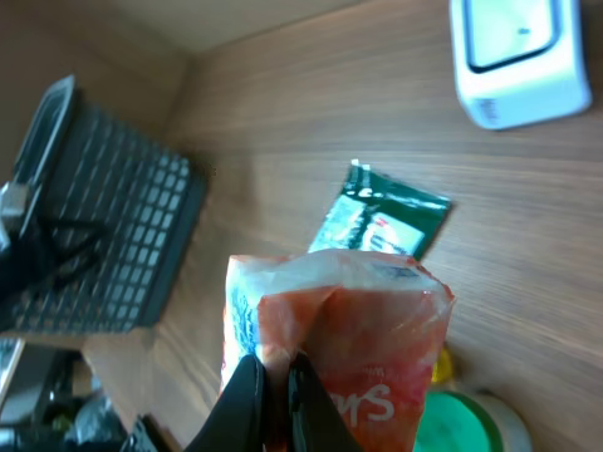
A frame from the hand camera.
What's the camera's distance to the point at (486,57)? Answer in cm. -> Estimated at 35.7 cm.
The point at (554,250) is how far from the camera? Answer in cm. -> Maybe 34.2 cm.
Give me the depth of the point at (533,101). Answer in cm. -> Somewhere near 35.5 cm.
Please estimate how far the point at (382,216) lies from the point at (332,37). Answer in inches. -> approx 13.2 in
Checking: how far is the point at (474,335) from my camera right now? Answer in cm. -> Depth: 36.4 cm.
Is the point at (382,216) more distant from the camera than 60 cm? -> no
